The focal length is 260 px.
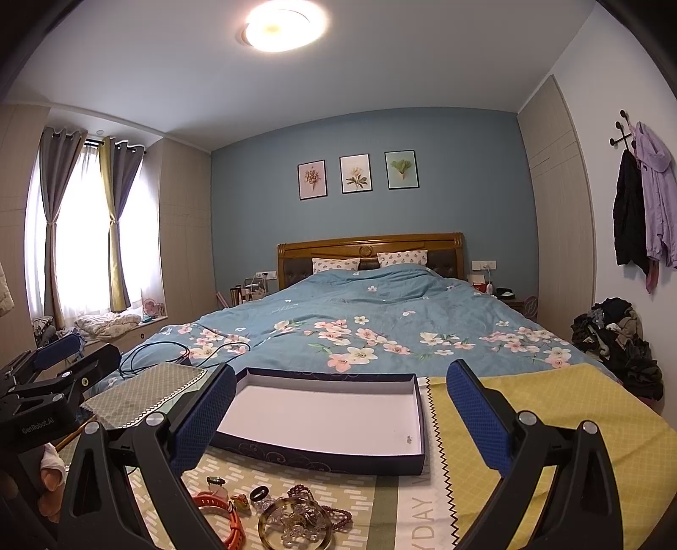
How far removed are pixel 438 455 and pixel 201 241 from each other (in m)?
3.09

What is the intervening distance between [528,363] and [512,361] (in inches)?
1.92

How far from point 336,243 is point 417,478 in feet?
7.65

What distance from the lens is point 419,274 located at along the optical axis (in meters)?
1.95

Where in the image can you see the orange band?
(235,523)

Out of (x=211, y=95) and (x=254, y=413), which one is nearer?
(x=254, y=413)

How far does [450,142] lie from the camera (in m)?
2.08

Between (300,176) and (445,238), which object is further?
(300,176)

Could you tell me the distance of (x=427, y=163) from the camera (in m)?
2.18

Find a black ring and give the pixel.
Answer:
[259,493]

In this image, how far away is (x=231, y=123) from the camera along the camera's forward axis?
7.042ft

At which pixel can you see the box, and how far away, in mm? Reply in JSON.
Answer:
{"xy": [330, 455], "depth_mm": 222}

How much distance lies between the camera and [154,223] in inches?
80.60

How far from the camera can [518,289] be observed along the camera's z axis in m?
2.14

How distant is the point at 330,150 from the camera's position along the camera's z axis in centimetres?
238.0

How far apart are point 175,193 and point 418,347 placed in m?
2.74

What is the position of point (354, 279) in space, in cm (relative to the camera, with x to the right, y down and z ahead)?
(11.8, -10.5, 206.6)

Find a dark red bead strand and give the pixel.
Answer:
(339, 516)

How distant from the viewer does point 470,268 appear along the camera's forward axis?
2.24 metres

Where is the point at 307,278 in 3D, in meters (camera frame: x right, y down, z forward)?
(-0.283, -0.130, 2.254)
